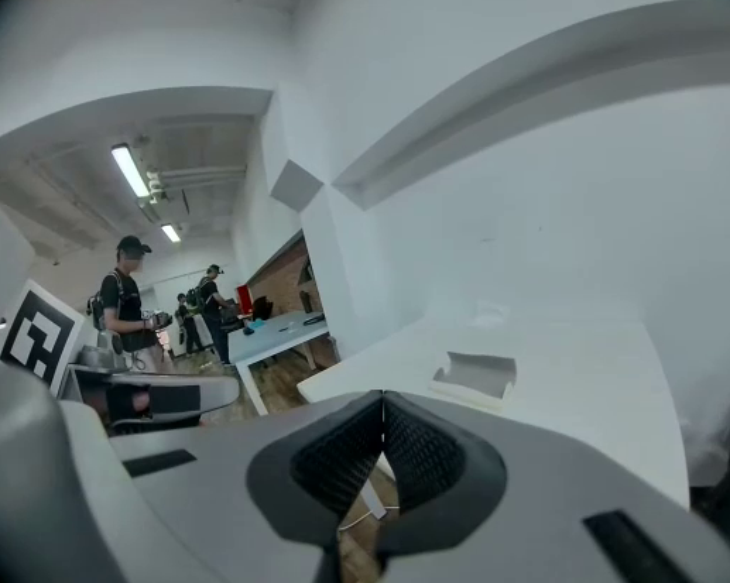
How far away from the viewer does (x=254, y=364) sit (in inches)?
123.54

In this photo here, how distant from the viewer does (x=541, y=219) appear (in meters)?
0.460

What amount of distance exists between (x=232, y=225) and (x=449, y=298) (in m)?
5.432

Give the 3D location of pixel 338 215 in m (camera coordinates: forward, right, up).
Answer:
(0.983, -0.132, 0.362)

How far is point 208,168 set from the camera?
228.4 centimetres

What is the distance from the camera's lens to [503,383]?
0.339 m

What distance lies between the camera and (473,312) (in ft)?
2.352

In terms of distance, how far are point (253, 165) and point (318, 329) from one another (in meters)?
2.212

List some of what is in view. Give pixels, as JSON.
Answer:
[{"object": "glasses case", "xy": [477, 376]}]

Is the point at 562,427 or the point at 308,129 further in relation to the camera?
the point at 308,129

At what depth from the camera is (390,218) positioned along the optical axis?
93.1cm

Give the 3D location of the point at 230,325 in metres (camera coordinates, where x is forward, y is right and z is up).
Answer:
(3.352, -2.278, -0.576)

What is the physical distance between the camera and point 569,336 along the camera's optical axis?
391 millimetres

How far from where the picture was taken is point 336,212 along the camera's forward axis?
979 mm

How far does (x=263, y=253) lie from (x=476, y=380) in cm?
277.0

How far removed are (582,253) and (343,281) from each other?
931mm

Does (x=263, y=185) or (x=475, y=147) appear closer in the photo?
(x=475, y=147)

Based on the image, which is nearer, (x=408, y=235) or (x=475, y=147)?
(x=475, y=147)
